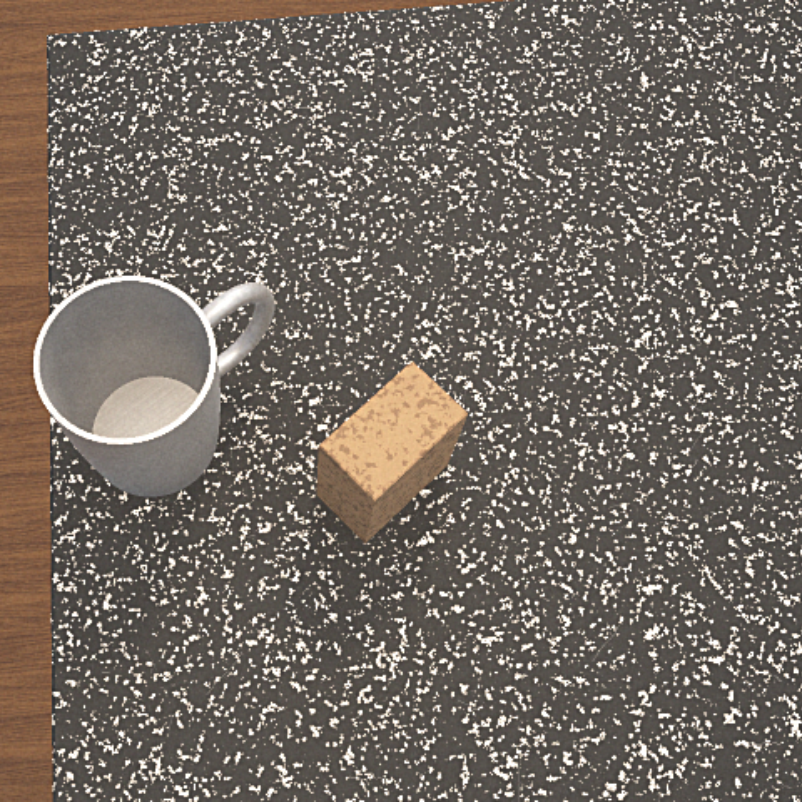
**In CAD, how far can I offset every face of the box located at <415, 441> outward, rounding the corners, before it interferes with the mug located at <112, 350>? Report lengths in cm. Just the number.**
5.2

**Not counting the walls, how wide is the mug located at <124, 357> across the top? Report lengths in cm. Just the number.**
7.6

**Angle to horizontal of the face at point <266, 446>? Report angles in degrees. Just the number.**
0

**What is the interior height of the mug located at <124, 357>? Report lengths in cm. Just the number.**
10.1

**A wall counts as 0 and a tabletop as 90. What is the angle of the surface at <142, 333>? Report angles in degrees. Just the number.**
4

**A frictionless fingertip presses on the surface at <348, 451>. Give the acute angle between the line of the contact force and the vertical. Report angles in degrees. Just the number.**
0

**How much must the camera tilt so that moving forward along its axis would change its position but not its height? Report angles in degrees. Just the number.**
68

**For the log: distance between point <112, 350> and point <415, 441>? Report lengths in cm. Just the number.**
16.4

